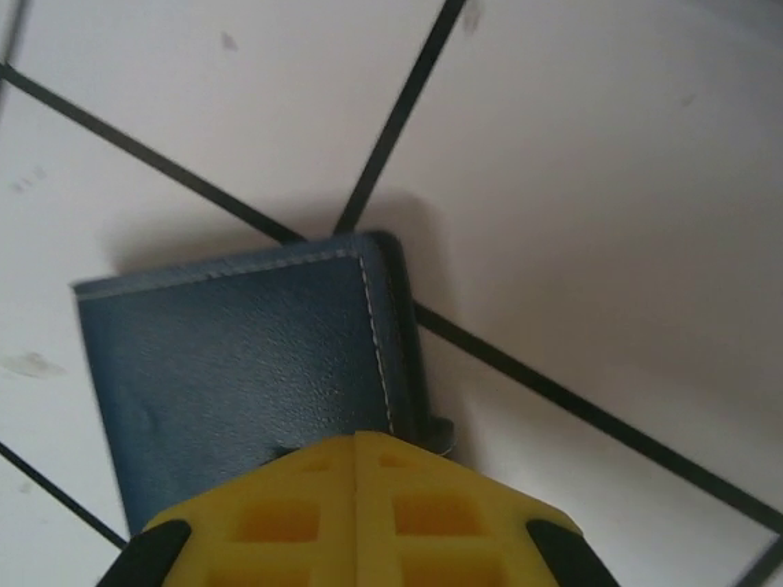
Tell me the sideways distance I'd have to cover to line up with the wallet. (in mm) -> left: 24 millimeters
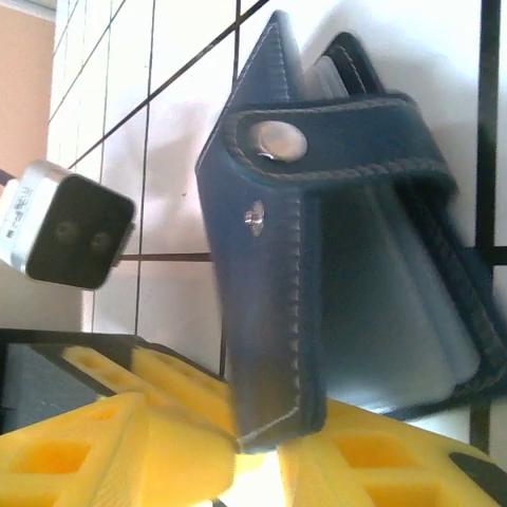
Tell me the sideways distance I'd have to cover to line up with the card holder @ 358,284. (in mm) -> right: 36 millimeters
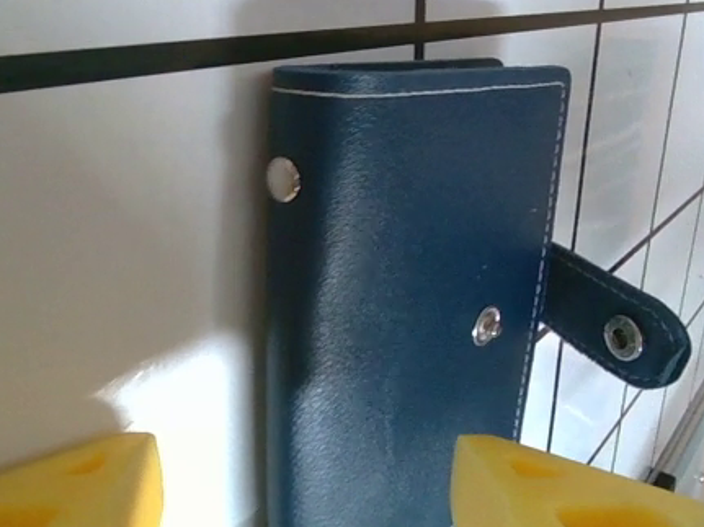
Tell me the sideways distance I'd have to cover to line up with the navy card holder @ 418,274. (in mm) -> right: 20 millimeters
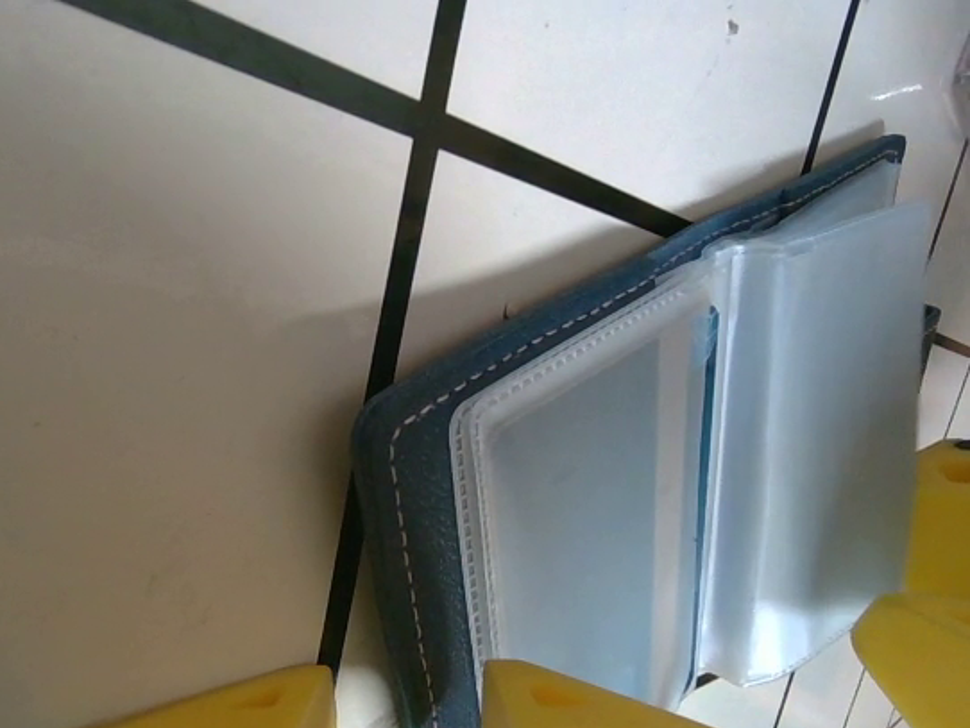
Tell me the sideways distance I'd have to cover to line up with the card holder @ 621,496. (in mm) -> right: 34 millimeters
